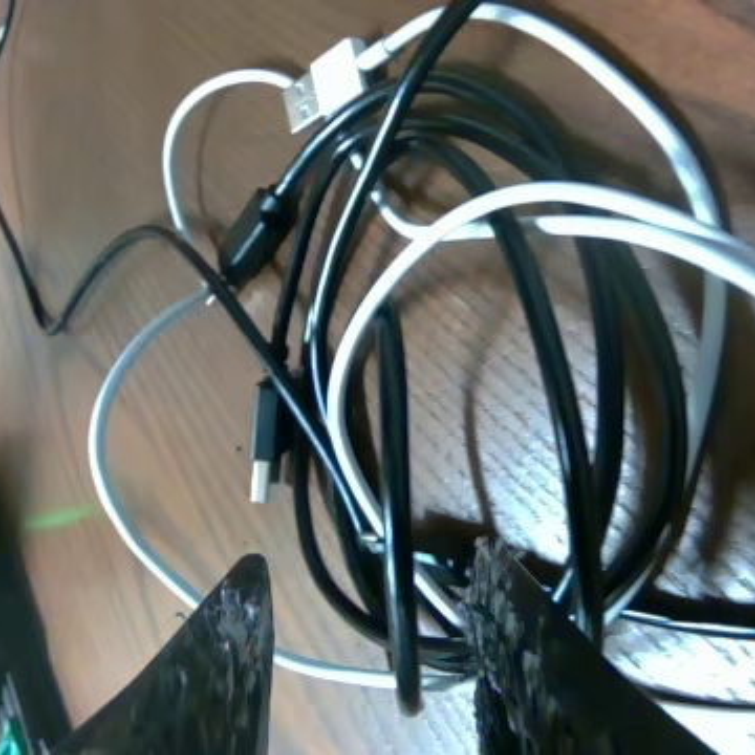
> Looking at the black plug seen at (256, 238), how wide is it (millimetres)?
Looks like 15 millimetres.
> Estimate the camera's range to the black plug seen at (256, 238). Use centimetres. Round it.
Somewhere near 19 centimetres.
